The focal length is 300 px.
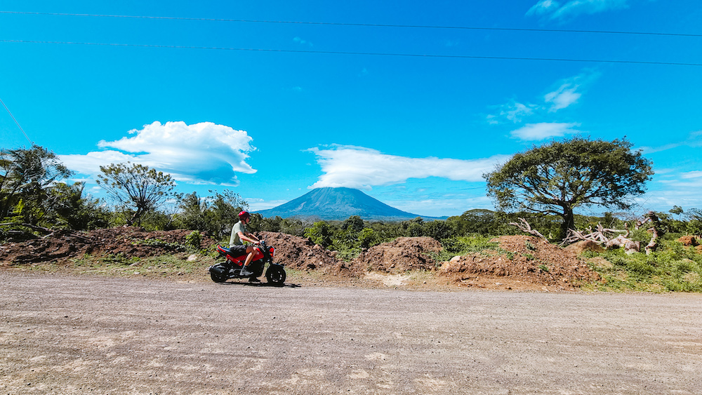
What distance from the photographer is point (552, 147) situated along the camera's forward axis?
800 inches

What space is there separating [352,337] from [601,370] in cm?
317

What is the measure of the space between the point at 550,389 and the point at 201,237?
13606 millimetres

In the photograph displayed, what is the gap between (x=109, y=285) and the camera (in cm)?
746

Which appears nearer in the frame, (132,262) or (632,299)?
(632,299)

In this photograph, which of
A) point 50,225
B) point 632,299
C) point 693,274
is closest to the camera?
point 632,299

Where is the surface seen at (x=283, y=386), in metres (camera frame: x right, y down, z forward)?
(-0.70, 1.99, 3.11)

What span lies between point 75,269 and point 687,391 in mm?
14198

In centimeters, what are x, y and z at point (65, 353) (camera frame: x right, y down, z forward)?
(-355, 194, 369)

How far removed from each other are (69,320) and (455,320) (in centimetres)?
650

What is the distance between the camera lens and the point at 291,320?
514cm

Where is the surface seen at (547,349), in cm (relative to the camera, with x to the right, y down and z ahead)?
(281, 216, 423)

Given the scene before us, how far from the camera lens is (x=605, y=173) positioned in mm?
18875

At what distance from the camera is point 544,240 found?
15.9 meters

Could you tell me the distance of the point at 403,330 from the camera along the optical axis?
15.7 feet

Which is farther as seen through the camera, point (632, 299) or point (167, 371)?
point (632, 299)

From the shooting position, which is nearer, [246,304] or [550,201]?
[246,304]

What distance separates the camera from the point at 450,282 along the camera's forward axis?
9219mm

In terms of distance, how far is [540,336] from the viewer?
4695 mm

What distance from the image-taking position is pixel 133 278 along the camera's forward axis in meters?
8.64

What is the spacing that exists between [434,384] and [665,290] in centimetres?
942

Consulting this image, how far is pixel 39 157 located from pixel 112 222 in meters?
6.35

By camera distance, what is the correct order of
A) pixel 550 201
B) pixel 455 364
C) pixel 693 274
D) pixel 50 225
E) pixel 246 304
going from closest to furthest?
pixel 455 364 → pixel 246 304 → pixel 693 274 → pixel 50 225 → pixel 550 201
